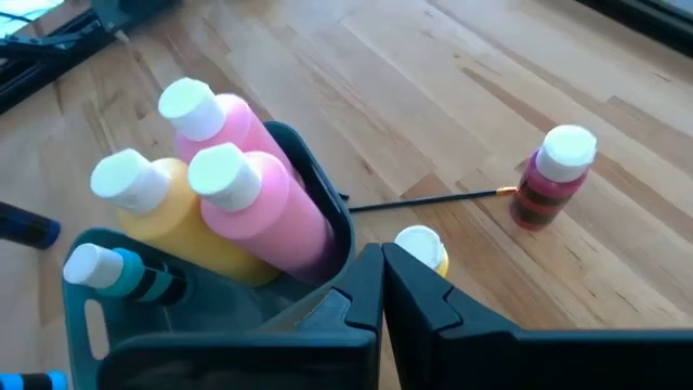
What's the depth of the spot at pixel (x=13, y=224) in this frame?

about 13.3 in

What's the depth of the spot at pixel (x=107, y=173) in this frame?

about 6.7 in

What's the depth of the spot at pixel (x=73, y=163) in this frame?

about 16.6 in

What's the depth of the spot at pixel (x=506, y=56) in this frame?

about 13.7 in

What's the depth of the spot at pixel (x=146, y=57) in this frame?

about 18.7 in

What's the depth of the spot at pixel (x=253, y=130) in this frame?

about 8.1 in

